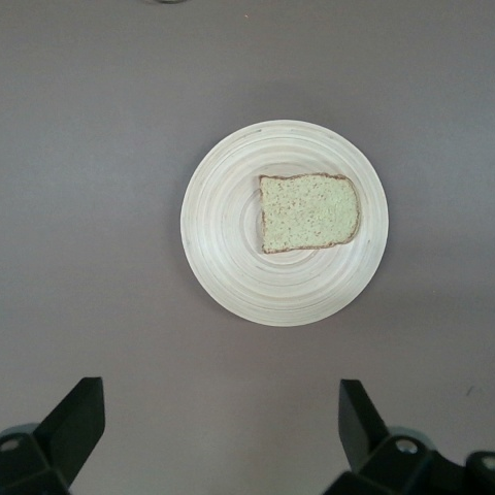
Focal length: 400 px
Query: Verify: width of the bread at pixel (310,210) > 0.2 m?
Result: no
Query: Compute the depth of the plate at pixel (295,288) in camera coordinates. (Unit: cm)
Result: About 61.7 cm from the camera.
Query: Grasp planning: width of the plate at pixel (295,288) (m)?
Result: Roughly 0.304 m.
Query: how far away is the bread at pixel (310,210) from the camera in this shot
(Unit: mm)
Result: Roughly 589 mm.
